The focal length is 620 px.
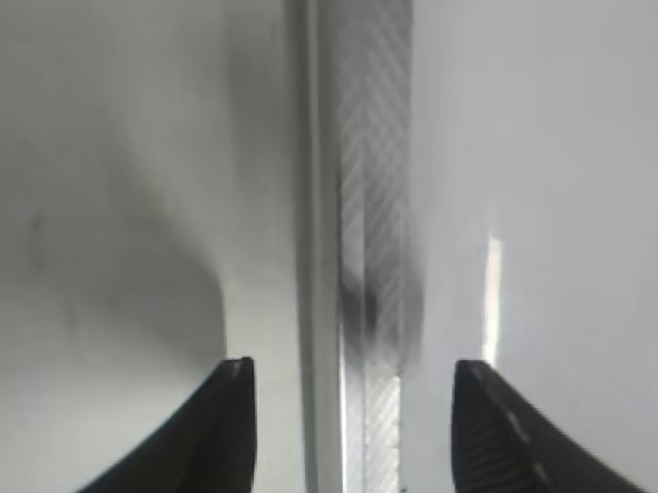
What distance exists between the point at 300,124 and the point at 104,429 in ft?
0.235

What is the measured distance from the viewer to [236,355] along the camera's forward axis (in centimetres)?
13.0

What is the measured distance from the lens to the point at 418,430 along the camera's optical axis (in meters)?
0.155

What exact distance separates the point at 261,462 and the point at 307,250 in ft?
0.169

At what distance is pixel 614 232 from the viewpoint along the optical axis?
0.522 feet

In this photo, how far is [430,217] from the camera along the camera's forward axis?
135 millimetres

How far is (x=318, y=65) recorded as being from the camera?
0.378 feet

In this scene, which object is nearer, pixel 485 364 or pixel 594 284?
pixel 485 364

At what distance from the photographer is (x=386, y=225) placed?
13.1cm

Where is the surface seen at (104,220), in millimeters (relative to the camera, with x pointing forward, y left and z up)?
(111, 40, 5)

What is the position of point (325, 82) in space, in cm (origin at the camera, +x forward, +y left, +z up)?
(11.6, 0.1, 3.1)

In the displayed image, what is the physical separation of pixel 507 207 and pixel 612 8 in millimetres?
48

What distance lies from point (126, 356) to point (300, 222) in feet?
0.141

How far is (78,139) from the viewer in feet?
0.343

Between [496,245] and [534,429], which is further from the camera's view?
[496,245]

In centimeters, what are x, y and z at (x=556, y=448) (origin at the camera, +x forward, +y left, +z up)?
(8.5, -3.1, -2.8)

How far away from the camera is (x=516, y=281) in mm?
151

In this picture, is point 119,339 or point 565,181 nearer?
point 119,339

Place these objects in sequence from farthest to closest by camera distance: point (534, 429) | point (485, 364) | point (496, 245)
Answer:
point (496, 245) > point (485, 364) > point (534, 429)

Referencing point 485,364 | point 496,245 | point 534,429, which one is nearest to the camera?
point 534,429

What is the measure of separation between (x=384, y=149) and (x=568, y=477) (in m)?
0.070

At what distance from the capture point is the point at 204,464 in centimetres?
8.3

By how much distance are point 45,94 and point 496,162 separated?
9.1 cm
